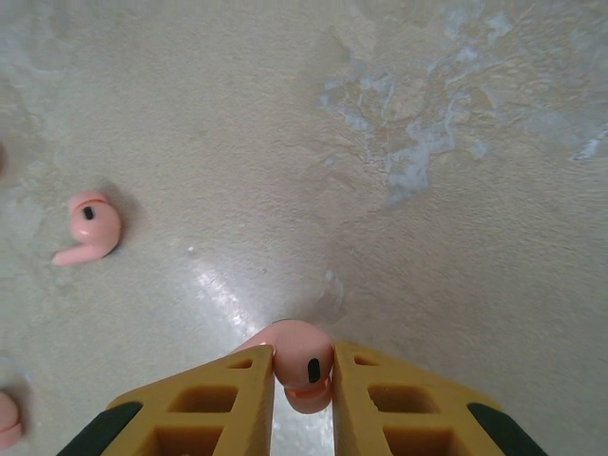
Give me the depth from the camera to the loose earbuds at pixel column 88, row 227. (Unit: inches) 4.8 inches
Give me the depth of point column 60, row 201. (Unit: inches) 5.6 inches
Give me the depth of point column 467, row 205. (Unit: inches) 3.9 inches
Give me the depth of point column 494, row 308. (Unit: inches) 3.8 inches
